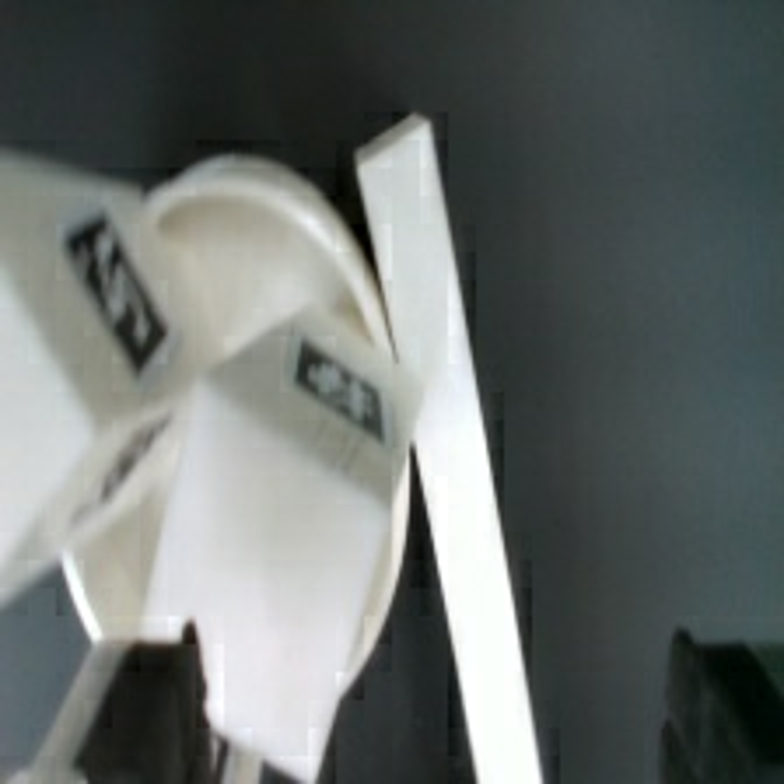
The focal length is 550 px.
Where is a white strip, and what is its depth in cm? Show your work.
Position in the image: (397, 173)
Opposite edges: (417, 459), (483, 448)
Size in the image = √((483 - 417)² + (459 - 448)²) = 67 px
Actual size ≈ 1.9 cm
Distance from the camera = focal length · actual size / size in the image = 550 · 1.9 / 67 = 15.6 cm
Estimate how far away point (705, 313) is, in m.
0.197
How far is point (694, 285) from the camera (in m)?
0.195
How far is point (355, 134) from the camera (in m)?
0.174
